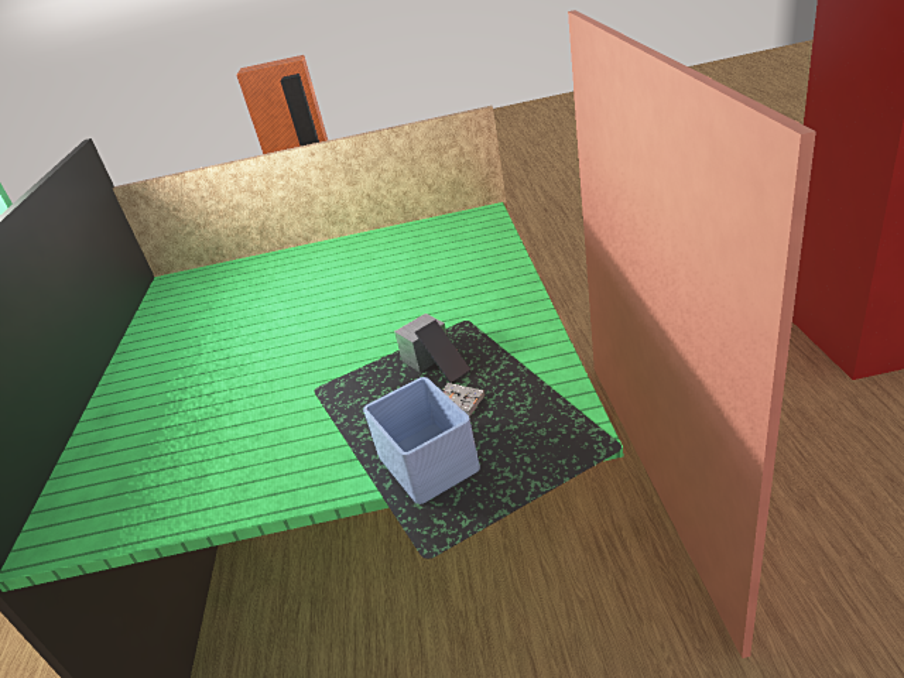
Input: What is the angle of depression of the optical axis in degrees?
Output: 34°
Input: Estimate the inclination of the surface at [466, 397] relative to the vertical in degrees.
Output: 90°
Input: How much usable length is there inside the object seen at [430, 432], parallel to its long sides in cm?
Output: 15.0 centimetres
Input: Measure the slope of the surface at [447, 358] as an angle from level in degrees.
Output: 44°
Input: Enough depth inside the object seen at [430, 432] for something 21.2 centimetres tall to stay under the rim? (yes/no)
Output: no
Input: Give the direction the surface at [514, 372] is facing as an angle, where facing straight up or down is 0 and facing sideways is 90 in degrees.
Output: 0°
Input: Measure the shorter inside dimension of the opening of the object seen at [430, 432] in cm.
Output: 11.9 centimetres
